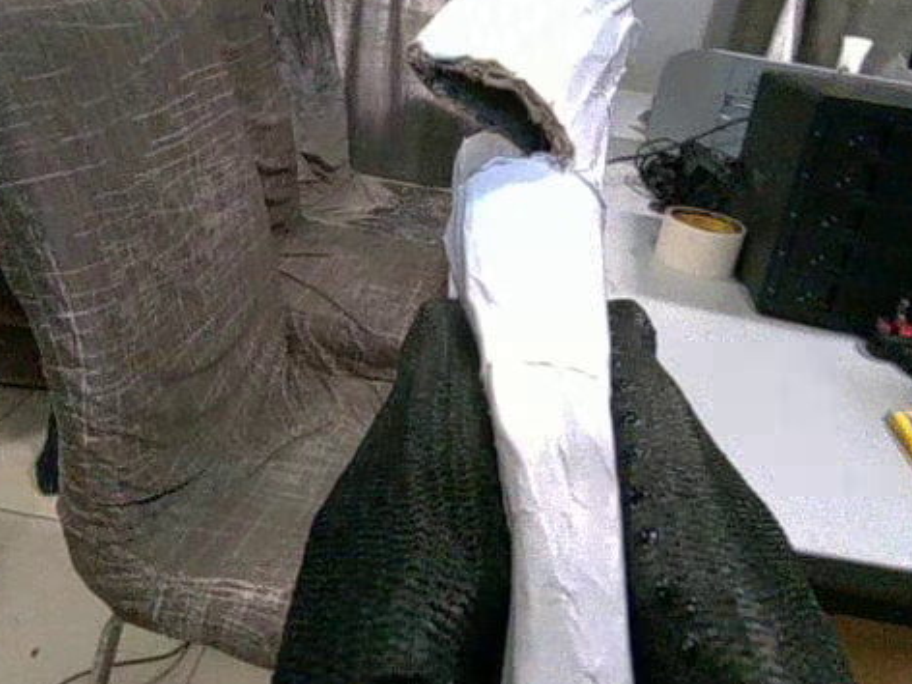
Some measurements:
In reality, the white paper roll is 79 millimeters wide.
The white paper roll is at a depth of 754 millimeters.
